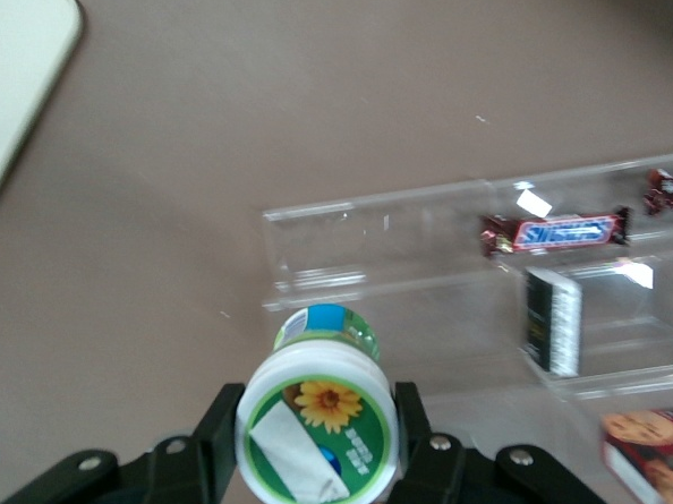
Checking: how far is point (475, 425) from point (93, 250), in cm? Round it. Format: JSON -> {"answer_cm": 44}
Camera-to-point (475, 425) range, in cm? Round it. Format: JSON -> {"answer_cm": 42}
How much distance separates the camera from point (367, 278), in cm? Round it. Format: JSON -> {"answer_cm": 48}
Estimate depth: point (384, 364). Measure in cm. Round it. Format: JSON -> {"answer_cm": 48}
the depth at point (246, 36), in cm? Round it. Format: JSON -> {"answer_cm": 45}
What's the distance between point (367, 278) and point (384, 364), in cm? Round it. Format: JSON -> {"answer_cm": 10}
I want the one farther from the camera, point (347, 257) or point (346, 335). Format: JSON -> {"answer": "point (347, 257)"}
